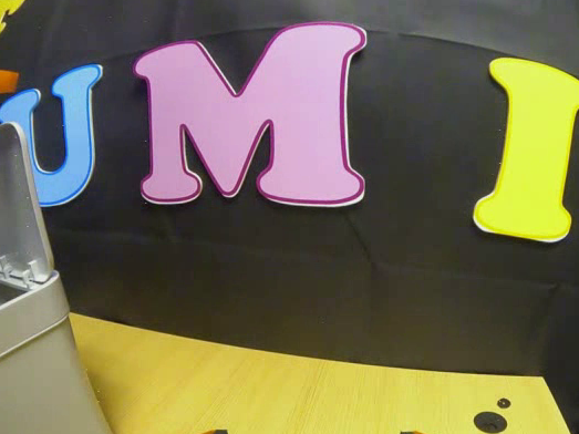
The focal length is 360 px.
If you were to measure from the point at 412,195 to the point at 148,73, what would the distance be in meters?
0.453

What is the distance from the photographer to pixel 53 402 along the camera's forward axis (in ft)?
0.811

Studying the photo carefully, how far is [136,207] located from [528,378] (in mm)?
810

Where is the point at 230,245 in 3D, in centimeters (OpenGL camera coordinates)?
(-9.4, -4.9, -55.7)

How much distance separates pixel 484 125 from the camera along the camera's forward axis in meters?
0.416

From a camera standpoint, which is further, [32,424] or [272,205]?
[272,205]

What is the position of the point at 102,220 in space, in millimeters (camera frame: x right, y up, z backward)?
(-351, 10, -603)

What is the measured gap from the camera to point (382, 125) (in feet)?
1.473

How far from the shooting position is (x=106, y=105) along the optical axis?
526 millimetres

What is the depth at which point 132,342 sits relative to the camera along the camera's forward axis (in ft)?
2.105

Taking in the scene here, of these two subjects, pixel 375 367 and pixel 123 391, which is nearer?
pixel 123 391

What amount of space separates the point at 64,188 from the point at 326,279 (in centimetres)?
53.1

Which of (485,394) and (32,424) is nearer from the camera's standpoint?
(32,424)

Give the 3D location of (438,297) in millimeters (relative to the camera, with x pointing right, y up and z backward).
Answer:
(233, -133, -499)

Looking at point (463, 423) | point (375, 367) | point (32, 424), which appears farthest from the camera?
point (375, 367)

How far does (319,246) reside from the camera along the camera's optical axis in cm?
52.2

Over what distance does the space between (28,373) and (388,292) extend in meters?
0.495

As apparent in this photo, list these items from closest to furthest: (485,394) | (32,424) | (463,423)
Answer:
(32,424), (463,423), (485,394)

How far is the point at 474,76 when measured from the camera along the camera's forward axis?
1.317ft

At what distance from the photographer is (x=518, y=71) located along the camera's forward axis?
38.2 centimetres

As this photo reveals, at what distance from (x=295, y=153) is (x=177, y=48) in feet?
0.898

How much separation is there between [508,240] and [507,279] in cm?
7.3

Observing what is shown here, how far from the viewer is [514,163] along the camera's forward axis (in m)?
0.417
